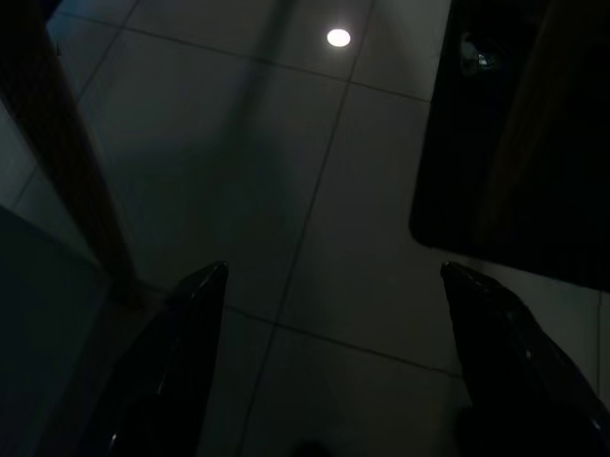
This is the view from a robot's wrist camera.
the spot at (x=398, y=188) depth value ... 81.3cm.
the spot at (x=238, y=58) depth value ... 92.4cm.
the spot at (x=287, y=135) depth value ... 85.4cm.
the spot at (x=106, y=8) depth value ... 96.1cm.
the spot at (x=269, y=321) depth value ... 69.4cm.
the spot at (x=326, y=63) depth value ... 92.9cm.
